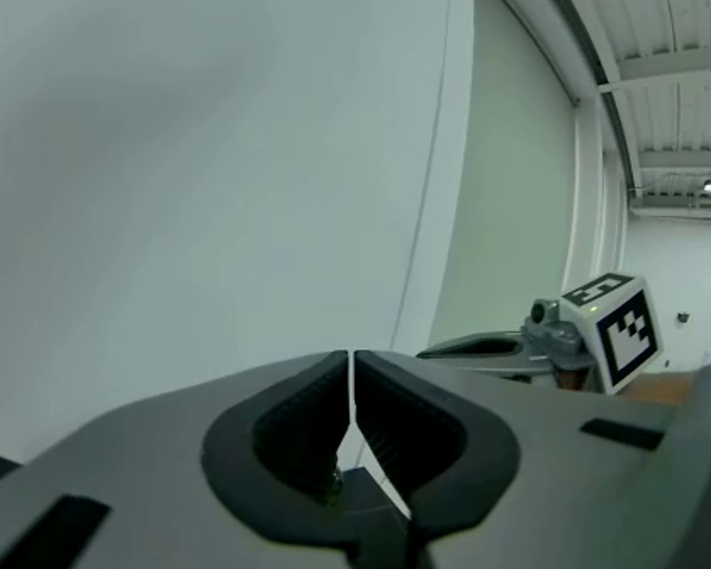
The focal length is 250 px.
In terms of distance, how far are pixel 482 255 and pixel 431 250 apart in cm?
47.8

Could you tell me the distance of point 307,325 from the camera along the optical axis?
37.0cm

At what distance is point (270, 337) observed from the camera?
1.129 feet

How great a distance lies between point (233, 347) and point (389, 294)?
0.836ft

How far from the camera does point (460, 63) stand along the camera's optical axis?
1.330ft

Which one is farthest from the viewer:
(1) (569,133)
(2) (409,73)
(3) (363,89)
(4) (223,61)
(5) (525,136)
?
(1) (569,133)

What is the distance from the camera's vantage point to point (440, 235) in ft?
1.543

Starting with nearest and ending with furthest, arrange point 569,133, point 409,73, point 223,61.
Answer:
point 223,61 < point 409,73 < point 569,133

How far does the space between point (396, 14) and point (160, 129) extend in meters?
0.453

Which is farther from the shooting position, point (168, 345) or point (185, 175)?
point (168, 345)

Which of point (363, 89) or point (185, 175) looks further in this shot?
point (363, 89)

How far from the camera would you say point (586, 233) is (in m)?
1.400

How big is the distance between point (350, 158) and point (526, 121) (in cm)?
112.4

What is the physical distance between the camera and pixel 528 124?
90.7cm

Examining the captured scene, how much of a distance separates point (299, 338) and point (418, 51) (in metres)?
0.547

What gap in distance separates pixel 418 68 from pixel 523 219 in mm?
889

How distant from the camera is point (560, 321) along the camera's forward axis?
196 mm

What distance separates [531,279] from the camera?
45.03 inches

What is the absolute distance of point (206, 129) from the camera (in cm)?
23.5

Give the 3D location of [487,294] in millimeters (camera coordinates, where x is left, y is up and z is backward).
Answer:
(-492, -51, -911)

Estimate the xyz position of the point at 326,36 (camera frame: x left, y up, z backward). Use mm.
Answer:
(42, 360, -265)

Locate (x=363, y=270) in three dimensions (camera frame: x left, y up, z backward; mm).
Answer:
(-13, 21, -399)

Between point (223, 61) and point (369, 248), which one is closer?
point (223, 61)
